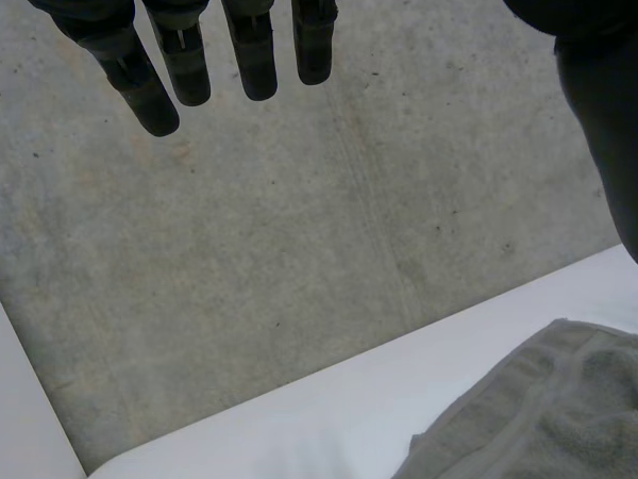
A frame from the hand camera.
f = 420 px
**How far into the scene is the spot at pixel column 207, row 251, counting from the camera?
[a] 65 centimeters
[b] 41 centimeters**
a

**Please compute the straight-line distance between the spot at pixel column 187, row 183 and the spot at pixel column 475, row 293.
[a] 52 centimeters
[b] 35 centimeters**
a

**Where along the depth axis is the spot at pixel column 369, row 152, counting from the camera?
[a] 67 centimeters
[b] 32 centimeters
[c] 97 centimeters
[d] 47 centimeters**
a

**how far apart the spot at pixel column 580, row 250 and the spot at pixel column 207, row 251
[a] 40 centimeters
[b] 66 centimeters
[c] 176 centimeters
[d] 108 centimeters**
b

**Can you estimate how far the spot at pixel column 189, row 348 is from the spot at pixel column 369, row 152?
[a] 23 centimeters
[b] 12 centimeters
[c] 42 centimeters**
c

